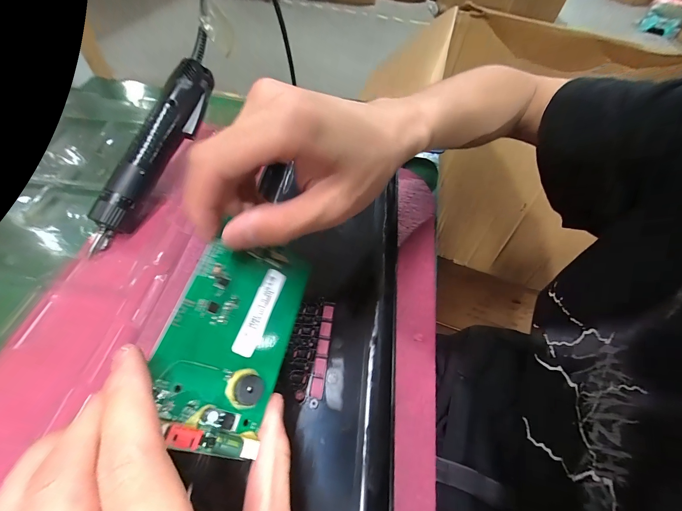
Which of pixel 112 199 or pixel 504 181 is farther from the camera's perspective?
pixel 504 181

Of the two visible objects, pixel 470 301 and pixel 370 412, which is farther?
pixel 470 301

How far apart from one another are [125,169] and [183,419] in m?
0.259

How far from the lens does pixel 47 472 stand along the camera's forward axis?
0.288ft

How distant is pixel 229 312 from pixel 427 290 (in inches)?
7.63

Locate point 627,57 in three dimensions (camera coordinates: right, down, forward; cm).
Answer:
(66.6, -46.1, 69.7)

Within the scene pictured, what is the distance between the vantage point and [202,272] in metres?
0.147

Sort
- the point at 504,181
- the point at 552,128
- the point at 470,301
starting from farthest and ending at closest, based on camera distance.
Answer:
1. the point at 470,301
2. the point at 504,181
3. the point at 552,128

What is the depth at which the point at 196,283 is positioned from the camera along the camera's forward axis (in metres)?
0.144

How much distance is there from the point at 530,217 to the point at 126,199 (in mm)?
535

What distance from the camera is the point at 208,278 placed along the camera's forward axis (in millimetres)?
148

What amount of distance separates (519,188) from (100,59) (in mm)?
1499

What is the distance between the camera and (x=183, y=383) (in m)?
0.131

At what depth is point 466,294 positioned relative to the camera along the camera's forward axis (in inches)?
28.02

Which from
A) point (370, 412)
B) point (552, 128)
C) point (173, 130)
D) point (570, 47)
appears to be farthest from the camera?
point (570, 47)

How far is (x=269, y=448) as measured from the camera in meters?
0.137

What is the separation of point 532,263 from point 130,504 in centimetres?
57.7

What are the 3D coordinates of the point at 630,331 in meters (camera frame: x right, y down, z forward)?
(0.227, 0.060, 0.235)

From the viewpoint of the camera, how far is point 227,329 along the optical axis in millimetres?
149

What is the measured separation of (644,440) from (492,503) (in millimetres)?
188

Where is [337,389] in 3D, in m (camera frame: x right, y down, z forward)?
(-0.003, 0.102, 0.227)

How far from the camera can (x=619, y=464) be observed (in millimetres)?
209

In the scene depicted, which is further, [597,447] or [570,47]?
[570,47]
